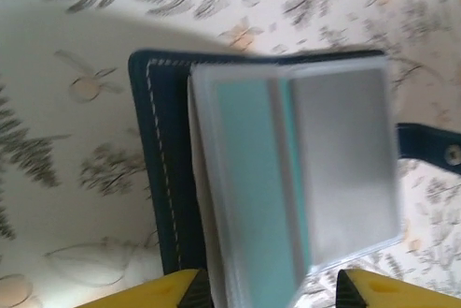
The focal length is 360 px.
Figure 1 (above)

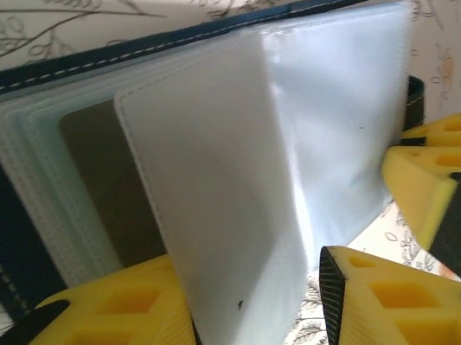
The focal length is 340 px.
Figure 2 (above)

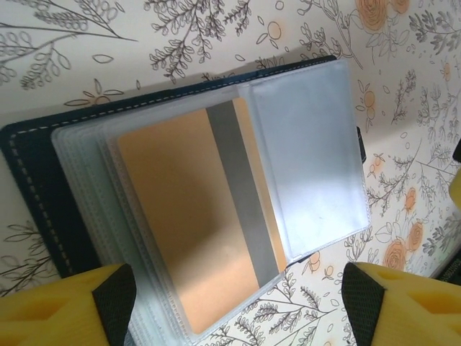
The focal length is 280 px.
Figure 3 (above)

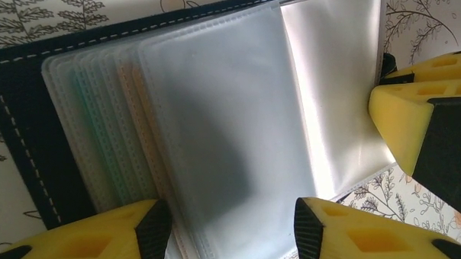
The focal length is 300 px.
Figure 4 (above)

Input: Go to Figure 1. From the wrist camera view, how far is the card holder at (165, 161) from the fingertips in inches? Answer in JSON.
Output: {"result_in": 1.9}
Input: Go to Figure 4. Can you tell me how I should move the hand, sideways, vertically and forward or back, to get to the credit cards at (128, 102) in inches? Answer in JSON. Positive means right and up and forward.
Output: {"right_in": -1.2, "up_in": 1.4, "forward_in": 0.2}
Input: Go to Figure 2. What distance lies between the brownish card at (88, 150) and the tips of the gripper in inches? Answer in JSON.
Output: {"result_in": 2.1}
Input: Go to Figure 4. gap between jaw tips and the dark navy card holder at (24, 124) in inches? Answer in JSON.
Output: {"result_in": 2.5}
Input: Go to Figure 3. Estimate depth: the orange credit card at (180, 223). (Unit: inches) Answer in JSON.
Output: {"result_in": 4.2}
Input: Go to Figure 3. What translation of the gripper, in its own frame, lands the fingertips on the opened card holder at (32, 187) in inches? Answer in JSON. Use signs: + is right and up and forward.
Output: {"right_in": -2.5, "up_in": 1.2, "forward_in": 0.3}
